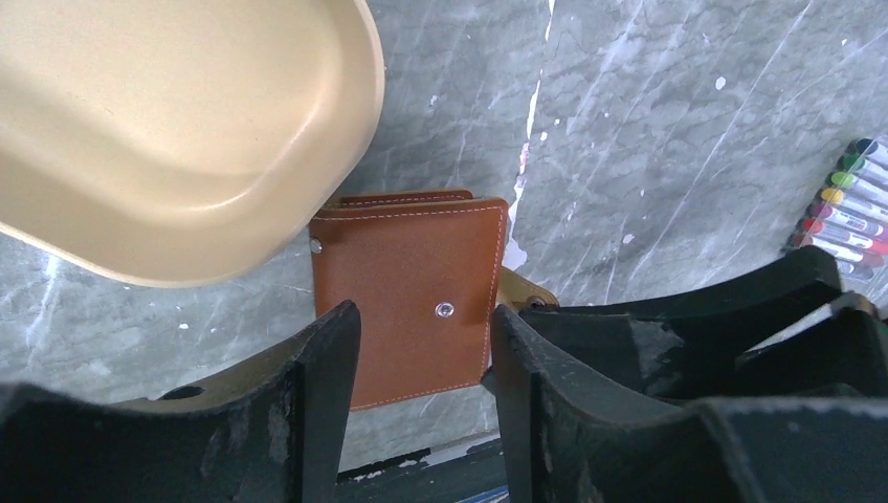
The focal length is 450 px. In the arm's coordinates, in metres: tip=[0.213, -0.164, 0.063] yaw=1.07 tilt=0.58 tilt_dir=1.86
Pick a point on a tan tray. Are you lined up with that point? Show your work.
Tan tray: at (190, 107)
Going straight down, the gripper lands at: (386, 255)
Offset right in the image: about -0.059 m
Offset up in the image: about 0.059 m
Image right, in the arm's axes = (cos(yaw), sin(yaw)) = (cos(1.07), sin(1.07)) = (0.480, 0.877)
Image up, in the arm's axes = (-sin(yaw), cos(yaw)) = (-0.877, 0.480)
Move = offset right * image right + offset up * image up = -0.059 * (0.480, 0.877) + 0.059 * (-0.877, 0.480) = (-0.080, -0.023) m
Target = tip + move = (0.213, -0.164) + (-0.080, -0.023) = (0.133, -0.187) m
Distance to move = sqrt((-0.080)^2 + (-0.023)^2) = 0.083 m
Lined up (within 0.02 m)? 0.083 >= 0.02, so no
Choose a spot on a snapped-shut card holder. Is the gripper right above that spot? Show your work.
Snapped-shut card holder: at (405, 246)
Going straight down, the gripper lands at: (386, 255)
Offset right in the image: about 0.007 m
Offset up in the image: about 0.003 m
Image right, in the arm's axes = (cos(yaw), sin(yaw)) = (cos(1.07), sin(1.07)) = (0.480, 0.877)
Image up, in the arm's axes = (-sin(yaw), cos(yaw)) = (-0.877, 0.480)
Move = offset right * image right + offset up * image up = 0.007 * (0.480, 0.877) + 0.003 * (-0.877, 0.480) = (0.001, 0.008) m
Target = tip + move = (0.213, -0.164) + (0.001, 0.008) = (0.214, -0.156) m
Distance to move = sqrt(0.001^2 + 0.008^2) = 0.008 m
Lined up (within 0.02 m)? 0.008 < 0.02, so yes
